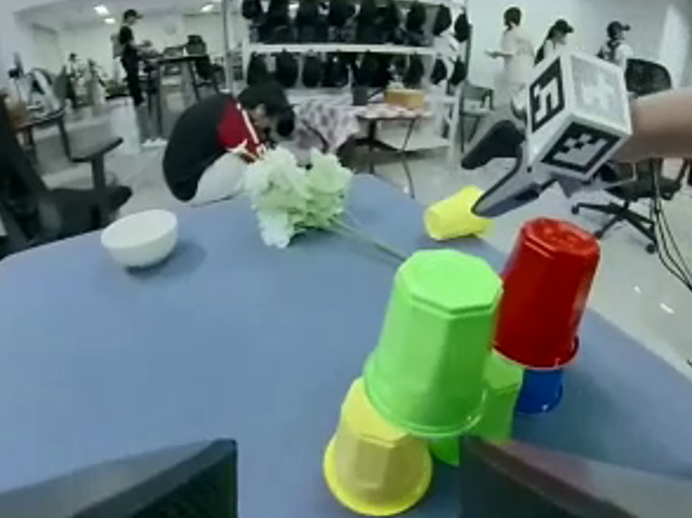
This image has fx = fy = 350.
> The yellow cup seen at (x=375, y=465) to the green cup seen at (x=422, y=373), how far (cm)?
6.6 centimeters
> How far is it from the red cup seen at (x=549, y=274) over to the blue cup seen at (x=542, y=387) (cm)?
11.4 centimeters
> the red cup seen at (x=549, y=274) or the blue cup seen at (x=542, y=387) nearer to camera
the red cup
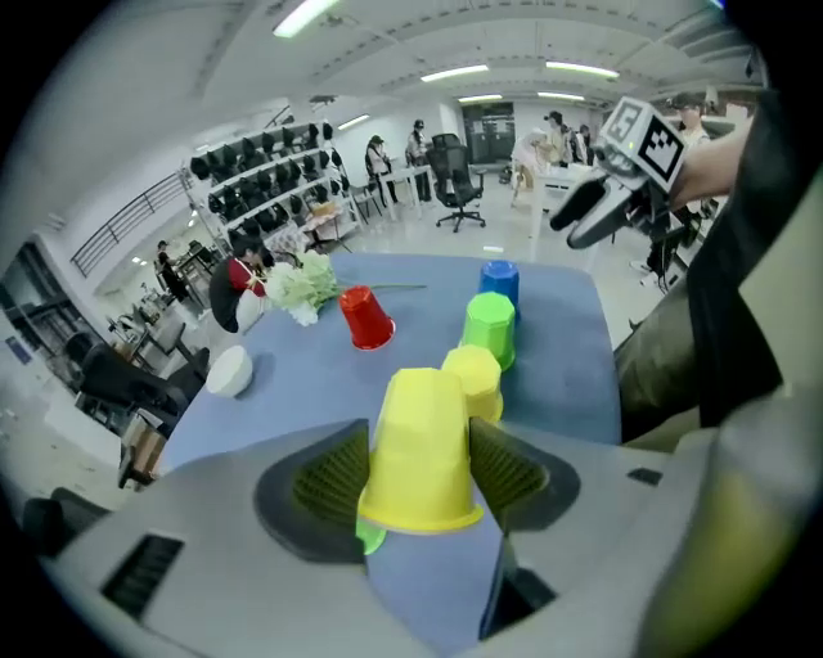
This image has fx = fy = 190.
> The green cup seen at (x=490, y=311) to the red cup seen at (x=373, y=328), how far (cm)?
16.3 centimeters
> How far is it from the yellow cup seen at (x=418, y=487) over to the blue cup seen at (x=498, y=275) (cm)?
23.1 centimeters
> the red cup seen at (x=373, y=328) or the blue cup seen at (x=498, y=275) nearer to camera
the blue cup
